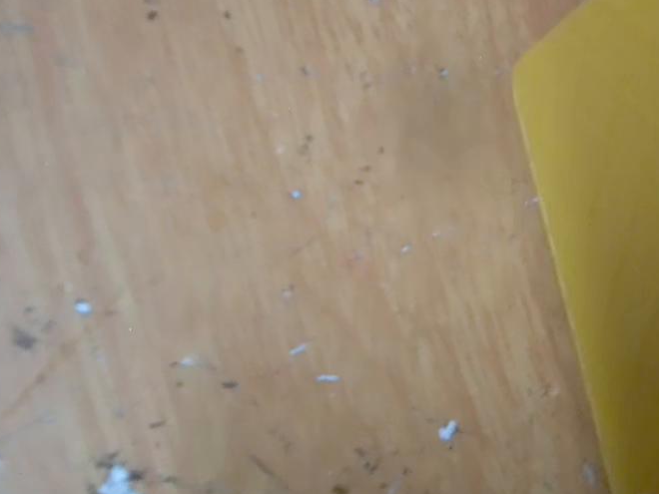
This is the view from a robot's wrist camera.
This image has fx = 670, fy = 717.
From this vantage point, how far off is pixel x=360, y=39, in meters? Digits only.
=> 0.130
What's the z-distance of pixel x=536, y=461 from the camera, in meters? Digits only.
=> 0.130
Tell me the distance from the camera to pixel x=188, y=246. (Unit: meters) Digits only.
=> 0.123
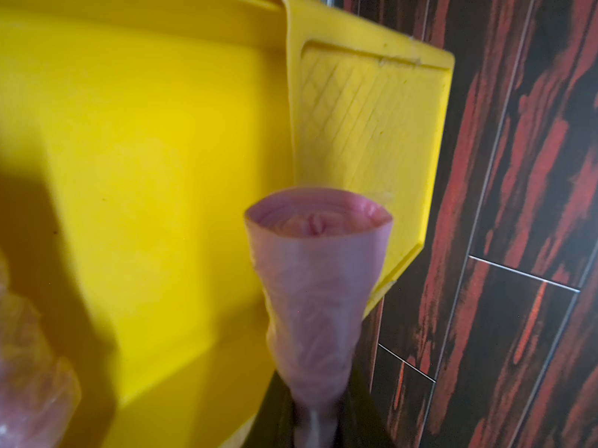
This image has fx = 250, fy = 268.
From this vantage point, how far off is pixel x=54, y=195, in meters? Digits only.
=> 0.107
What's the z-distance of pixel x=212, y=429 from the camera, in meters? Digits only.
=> 0.142
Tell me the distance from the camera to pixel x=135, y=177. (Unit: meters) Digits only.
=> 0.124
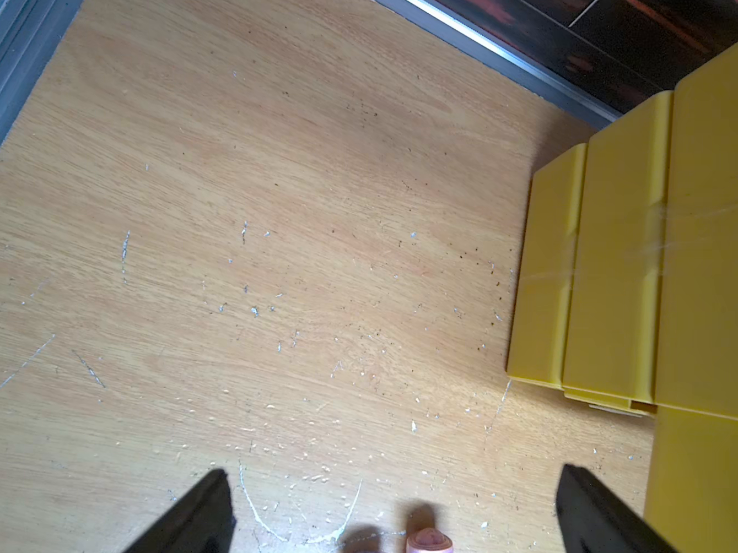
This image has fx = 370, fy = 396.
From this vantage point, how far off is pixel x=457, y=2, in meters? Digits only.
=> 0.386
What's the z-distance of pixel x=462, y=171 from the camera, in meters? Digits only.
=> 0.374
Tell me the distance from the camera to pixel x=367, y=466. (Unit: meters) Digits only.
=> 0.314
